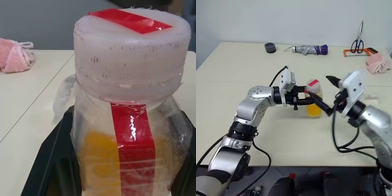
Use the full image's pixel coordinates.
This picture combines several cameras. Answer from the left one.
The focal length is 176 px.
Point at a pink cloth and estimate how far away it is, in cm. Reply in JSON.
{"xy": [8, 56], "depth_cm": 47.9}
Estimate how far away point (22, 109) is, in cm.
34.8
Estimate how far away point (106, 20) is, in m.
0.065
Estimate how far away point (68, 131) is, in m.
0.068
